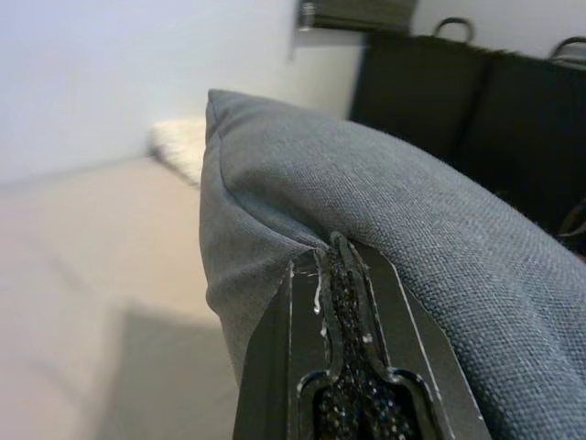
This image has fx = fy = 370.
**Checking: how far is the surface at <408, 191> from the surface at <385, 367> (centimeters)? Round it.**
6 centimeters

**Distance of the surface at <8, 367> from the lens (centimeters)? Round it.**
43 centimeters

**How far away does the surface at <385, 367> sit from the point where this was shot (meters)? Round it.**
0.06 meters

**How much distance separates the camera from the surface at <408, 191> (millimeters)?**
111 millimeters

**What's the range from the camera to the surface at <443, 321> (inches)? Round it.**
3 inches

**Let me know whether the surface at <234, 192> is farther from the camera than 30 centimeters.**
No

